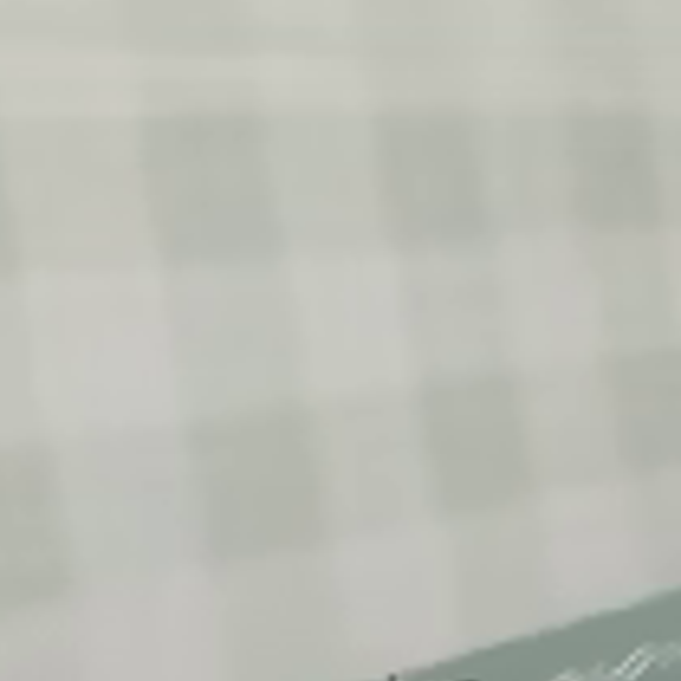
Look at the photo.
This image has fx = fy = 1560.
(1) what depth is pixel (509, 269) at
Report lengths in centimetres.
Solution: About 47.9 cm
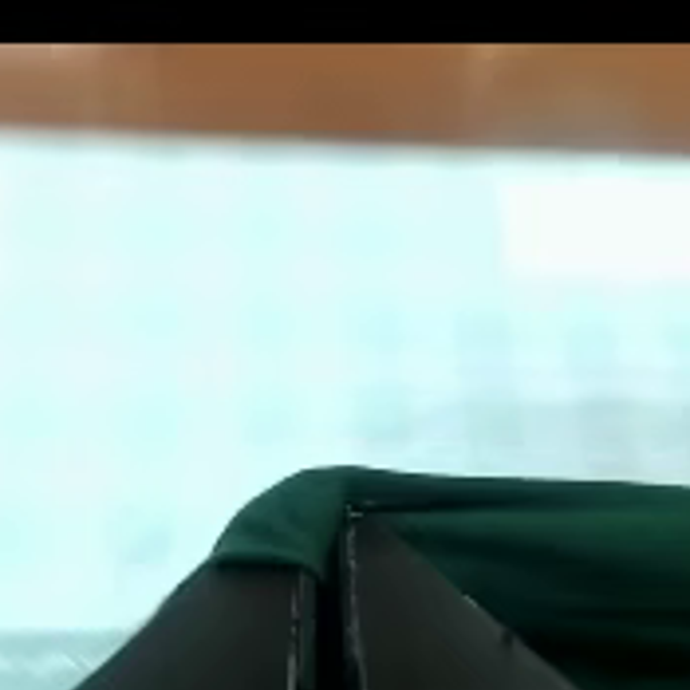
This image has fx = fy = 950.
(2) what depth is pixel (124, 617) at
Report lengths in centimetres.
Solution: About 53.4 cm
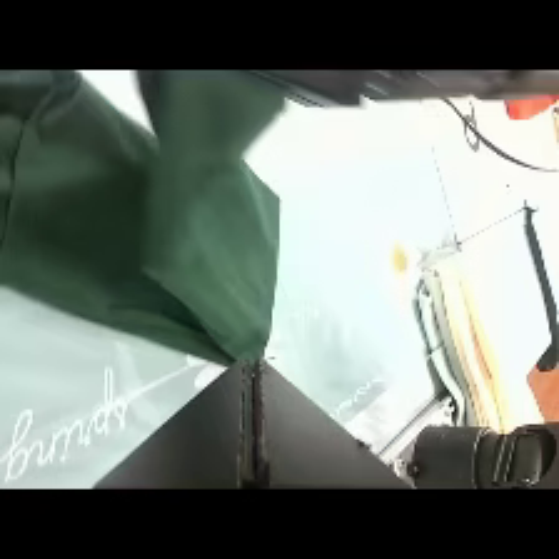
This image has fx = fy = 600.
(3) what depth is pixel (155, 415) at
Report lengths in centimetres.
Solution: About 44.0 cm
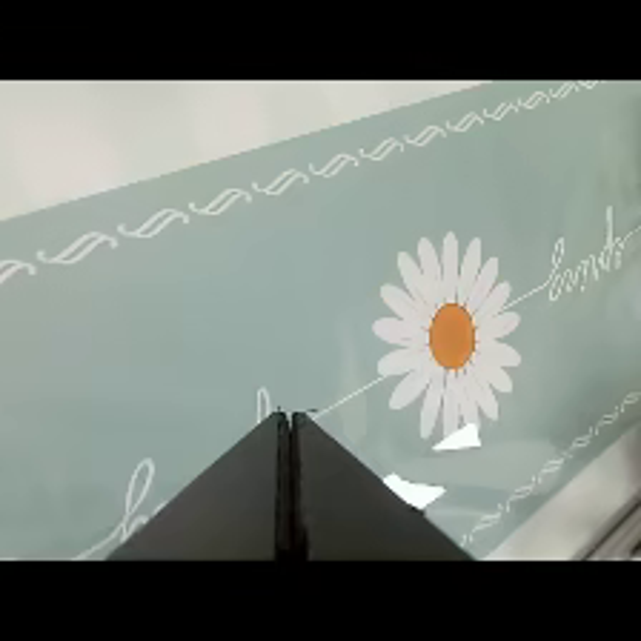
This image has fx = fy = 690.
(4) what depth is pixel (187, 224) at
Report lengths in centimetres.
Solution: About 30.1 cm
